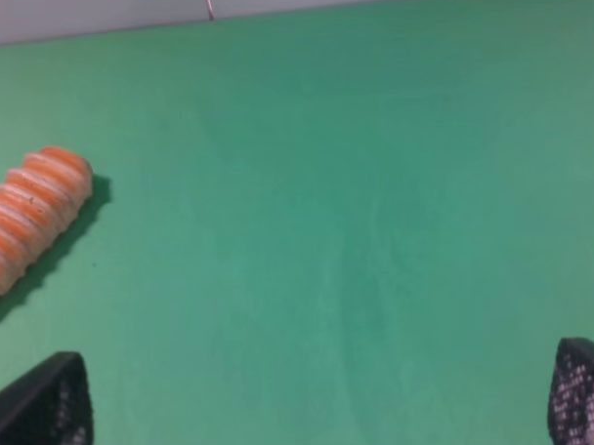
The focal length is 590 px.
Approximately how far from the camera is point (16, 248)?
1.374ft

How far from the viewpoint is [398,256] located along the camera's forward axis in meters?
0.420

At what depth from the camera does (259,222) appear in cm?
45.2

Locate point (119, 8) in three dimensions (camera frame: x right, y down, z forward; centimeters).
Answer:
(-18.0, -21.8, 60.4)

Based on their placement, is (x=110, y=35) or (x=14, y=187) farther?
(x=110, y=35)

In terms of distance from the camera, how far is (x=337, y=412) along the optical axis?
35.1 cm

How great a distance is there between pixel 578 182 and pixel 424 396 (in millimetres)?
213

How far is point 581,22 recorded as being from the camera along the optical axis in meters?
0.579

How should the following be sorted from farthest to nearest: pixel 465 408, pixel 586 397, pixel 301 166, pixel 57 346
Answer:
pixel 301 166 → pixel 57 346 → pixel 465 408 → pixel 586 397

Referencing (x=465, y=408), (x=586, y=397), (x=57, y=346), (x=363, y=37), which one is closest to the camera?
(x=586, y=397)

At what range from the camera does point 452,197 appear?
17.73 inches

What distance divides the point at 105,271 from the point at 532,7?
486 millimetres

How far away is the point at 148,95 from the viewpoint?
0.565m

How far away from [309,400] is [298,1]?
0.430 meters

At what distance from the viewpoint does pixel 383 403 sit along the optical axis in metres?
0.353

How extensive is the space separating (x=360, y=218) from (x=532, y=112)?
184 millimetres

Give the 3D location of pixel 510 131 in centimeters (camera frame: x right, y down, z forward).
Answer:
(17.6, -7.5, 49.1)

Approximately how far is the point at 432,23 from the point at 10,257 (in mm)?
445

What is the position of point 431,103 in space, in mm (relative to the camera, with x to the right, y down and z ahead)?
(118, -104, 522)

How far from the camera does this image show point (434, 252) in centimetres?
41.9

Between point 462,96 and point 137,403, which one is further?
point 462,96

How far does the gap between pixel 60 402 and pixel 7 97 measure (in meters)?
0.558

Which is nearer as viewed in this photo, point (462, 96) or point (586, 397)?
point (586, 397)
